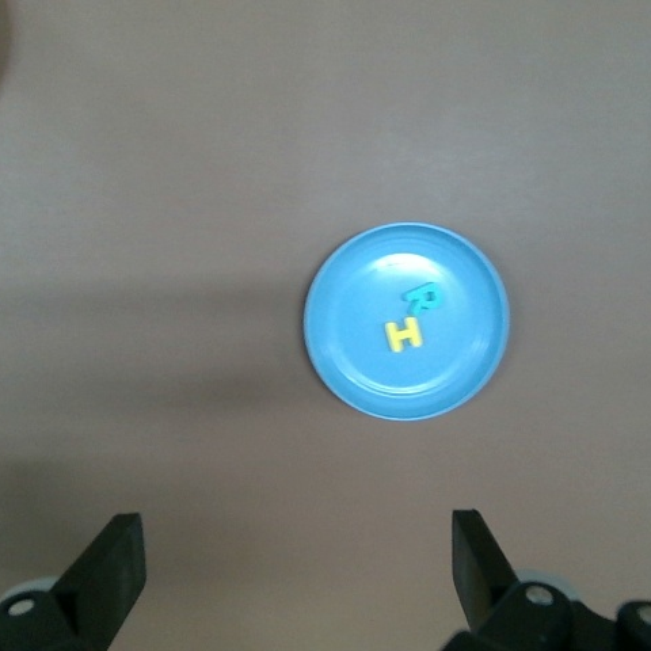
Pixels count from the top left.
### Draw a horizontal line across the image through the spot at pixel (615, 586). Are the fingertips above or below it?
The fingertips appear above the spot at pixel (615, 586) in the image.

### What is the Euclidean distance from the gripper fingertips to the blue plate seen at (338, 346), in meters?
Looks like 0.371 m.

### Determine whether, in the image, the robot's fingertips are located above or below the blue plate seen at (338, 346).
The robot's fingertips appear below the blue plate seen at (338, 346) in the image.

